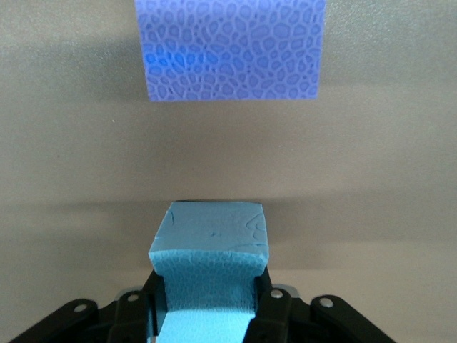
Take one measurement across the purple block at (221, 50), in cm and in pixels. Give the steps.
Real size ≈ 6.0 cm
Edges: (141, 50), (321, 50)
Size in the image = 321 − 141 = 180 px
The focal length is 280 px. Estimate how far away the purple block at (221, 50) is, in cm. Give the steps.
Depth = focal length × real size / size in the image = 280 × 6.0 / 180 = 9.3 cm
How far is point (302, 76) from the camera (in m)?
0.09
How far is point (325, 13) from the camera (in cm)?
13.3
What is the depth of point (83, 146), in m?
0.17
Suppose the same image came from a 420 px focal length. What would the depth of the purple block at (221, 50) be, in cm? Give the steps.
Depth = focal length × real size / size in the image = 420 × 6.0 / 180 = 14.0 cm
